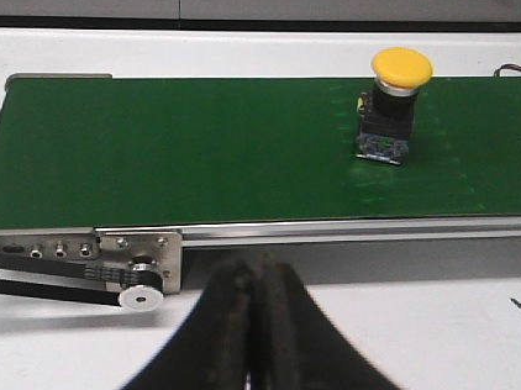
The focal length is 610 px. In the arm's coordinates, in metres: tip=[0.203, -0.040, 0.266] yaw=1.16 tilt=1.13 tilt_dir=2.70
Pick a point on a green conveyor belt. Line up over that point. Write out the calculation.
Green conveyor belt: pixel (90, 152)
Where the gripper would land: below the image
Error right in the image ≈ -0.090 m
Error up in the image ≈ 0.240 m
Image right, in the arm's axes = (cos(yaw), sin(yaw)) = (cos(1.16), sin(1.16)) = (0.399, 0.917)
Image up, in the arm's axes = (-sin(yaw), cos(yaw)) = (-0.917, 0.399)
Move = error right × image right + error up × image up = -0.090 × (0.399, 0.917) + 0.240 × (-0.917, 0.399) = (-0.256, 0.013) m
Goal = tip + move = (0.203, -0.040) + (-0.256, 0.013) = (-0.053, -0.027) m
Distance to move = √((-0.256)² + 0.013²) = 0.256 m
Lined up before the move (within 0.02 m)? 0.256 ≥ 0.02, so no
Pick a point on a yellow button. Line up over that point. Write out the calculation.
Yellow button: pixel (403, 68)
Where the gripper would land: below the image
Error right in the image ≈ 0.112 m
Error up in the image ≈ 0.266 m
Image right, in the arm's axes = (cos(yaw), sin(yaw)) = (cos(1.16), sin(1.16)) = (0.399, 0.917)
Image up, in the arm's axes = (-sin(yaw), cos(yaw)) = (-0.917, 0.399)
Move = error right × image right + error up × image up = 0.112 × (0.399, 0.917) + 0.266 × (-0.917, 0.399) = (-0.199, 0.209) m
Goal = tip + move = (0.203, -0.040) + (-0.199, 0.209) = (0.004, 0.169) m
Distance to move = √((-0.199)² + 0.209²) = 0.289 m
Lined up before the move (within 0.02 m)? 0.289 ≥ 0.02, so no
